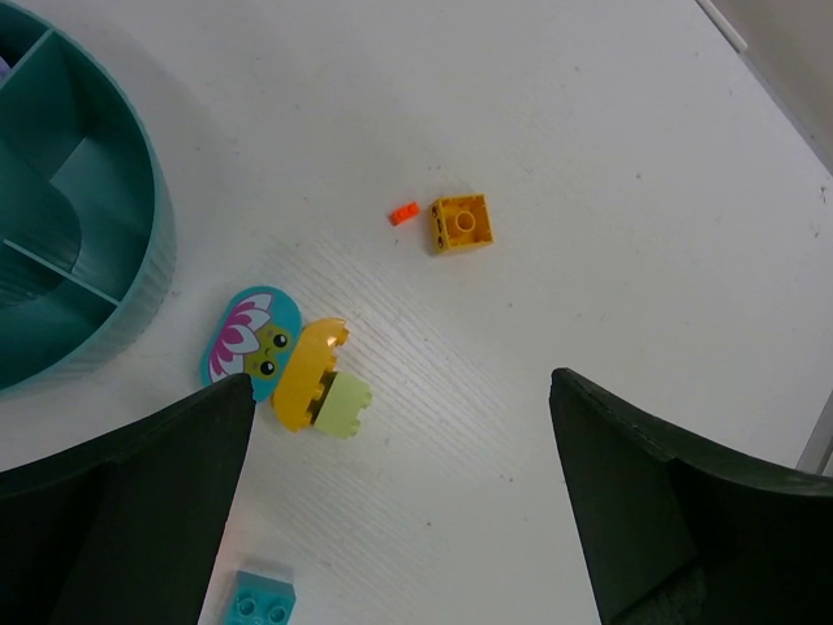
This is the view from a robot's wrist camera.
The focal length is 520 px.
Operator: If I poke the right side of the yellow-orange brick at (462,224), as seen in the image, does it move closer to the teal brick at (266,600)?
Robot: yes
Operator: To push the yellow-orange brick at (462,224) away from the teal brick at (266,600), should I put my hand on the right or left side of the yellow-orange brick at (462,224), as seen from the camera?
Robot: left
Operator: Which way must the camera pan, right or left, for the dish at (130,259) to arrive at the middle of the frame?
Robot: left
